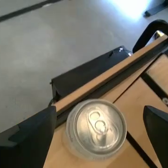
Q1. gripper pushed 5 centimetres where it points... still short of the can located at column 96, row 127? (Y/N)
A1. N.

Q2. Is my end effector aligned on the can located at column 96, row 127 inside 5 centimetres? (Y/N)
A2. Y.

